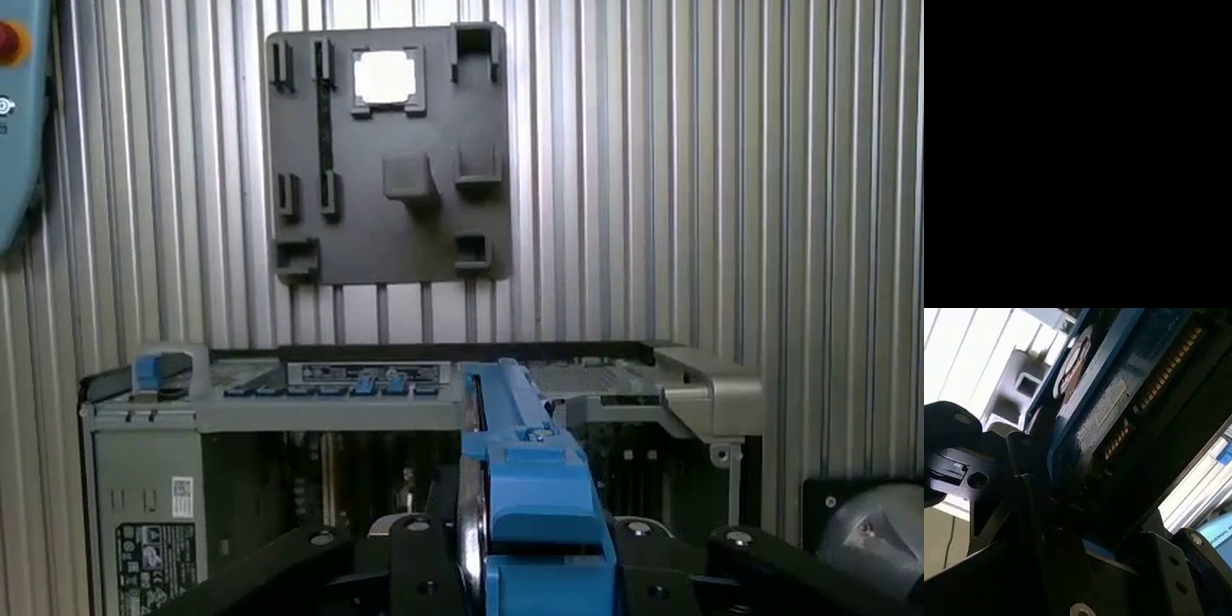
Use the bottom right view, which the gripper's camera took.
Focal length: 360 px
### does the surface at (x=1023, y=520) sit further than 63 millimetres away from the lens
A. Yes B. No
A

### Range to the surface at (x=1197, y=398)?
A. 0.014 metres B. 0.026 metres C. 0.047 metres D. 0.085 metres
D

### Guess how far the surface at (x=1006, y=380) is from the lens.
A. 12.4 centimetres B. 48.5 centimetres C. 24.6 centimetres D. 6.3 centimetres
B

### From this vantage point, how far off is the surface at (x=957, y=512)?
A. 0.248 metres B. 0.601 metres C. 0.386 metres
B

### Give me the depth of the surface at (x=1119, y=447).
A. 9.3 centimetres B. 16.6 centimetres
A

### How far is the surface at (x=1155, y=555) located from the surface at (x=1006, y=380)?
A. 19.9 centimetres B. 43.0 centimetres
B

